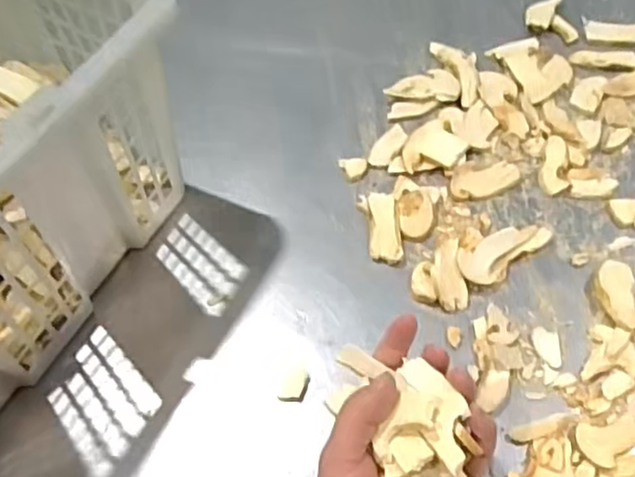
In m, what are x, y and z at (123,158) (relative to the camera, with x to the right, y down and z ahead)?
(-0.116, -0.047, 0.416)

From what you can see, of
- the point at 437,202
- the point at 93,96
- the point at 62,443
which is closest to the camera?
the point at 93,96

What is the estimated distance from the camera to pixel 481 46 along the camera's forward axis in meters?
0.571

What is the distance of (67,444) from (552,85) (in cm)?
43.9

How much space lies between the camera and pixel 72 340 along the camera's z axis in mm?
436

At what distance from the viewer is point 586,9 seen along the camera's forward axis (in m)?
0.588

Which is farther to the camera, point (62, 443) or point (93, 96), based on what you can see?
point (62, 443)

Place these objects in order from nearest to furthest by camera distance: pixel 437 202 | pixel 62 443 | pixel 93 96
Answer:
pixel 93 96
pixel 62 443
pixel 437 202

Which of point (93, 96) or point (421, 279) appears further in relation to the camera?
point (421, 279)

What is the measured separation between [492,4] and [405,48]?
0.098 m

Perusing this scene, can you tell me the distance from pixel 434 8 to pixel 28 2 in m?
0.327

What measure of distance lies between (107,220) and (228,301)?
92mm

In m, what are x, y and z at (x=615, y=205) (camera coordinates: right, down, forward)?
(0.215, -0.024, 0.467)

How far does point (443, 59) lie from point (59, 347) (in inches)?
14.47

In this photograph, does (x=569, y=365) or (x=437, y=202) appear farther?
(x=437, y=202)

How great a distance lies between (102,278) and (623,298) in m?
0.346

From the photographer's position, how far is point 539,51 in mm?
555

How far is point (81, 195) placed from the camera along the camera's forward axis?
400mm

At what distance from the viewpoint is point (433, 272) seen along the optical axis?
0.433 m

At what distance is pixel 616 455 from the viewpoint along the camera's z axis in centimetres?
36.6

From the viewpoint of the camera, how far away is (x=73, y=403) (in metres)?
0.417

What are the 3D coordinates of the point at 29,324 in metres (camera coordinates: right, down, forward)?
(-0.167, 0.051, 0.400)

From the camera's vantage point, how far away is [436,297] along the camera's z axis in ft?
1.412
